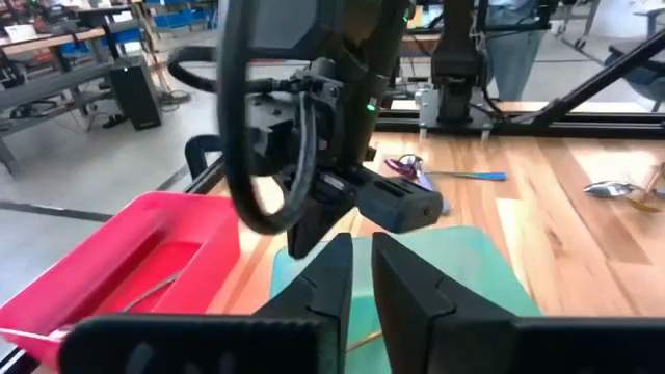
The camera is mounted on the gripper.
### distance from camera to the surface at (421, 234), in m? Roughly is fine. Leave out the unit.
0.31

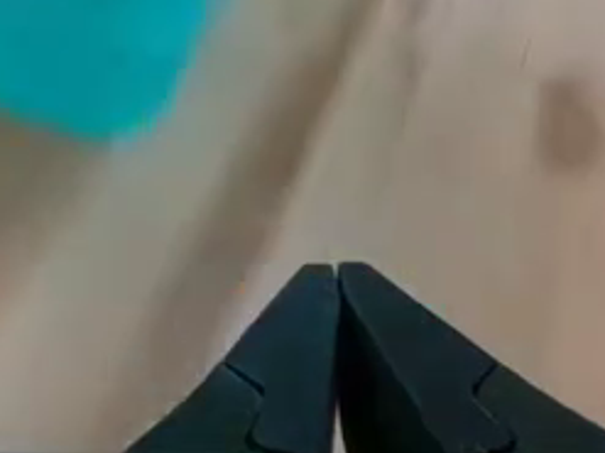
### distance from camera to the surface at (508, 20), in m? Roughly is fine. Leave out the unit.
0.24

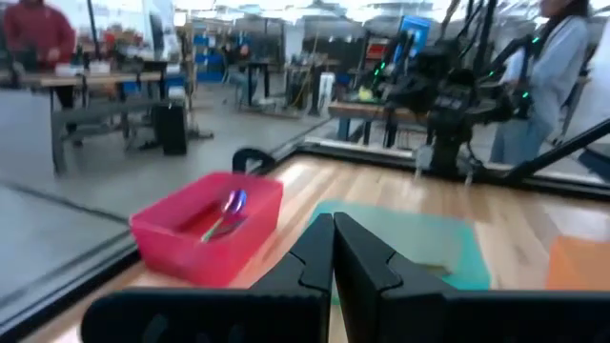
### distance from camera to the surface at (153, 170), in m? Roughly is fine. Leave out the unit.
3.04

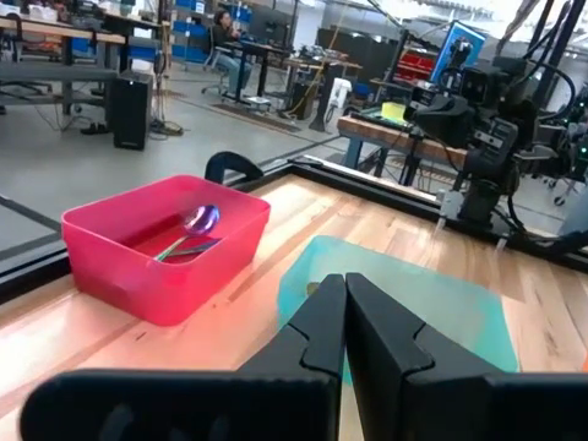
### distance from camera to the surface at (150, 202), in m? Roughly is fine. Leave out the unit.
0.45

